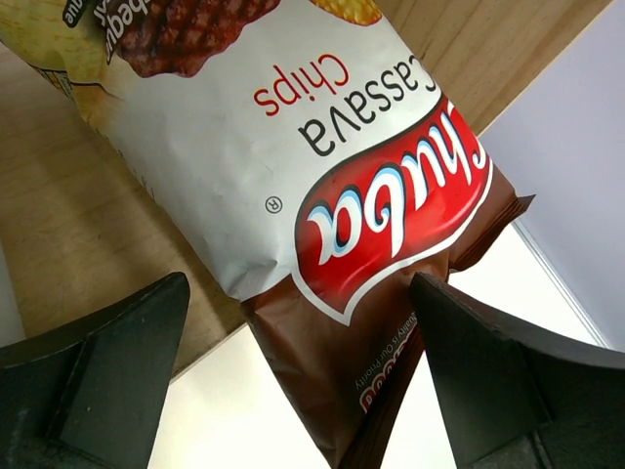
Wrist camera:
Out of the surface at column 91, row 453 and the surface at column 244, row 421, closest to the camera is the surface at column 91, row 453.
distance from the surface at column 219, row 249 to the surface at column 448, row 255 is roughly 9.8 centimeters
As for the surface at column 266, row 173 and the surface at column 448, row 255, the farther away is the surface at column 448, row 255.
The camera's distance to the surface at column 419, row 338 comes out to 14.2 centimeters.
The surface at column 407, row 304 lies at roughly 14.4 centimeters from the camera.
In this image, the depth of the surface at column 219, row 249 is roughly 12.5 centimeters.
